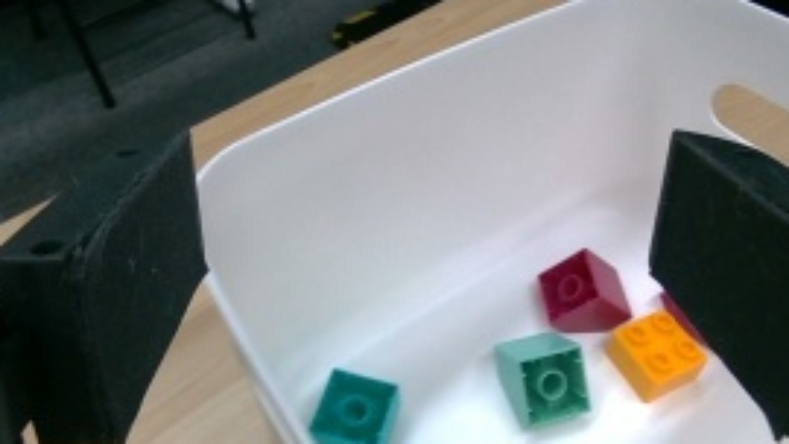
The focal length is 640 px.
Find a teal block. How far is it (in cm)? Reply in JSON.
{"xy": [355, 416], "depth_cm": 27.8}
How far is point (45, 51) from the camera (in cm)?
180.1
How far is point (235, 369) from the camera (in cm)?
32.2
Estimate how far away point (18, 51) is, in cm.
180.4
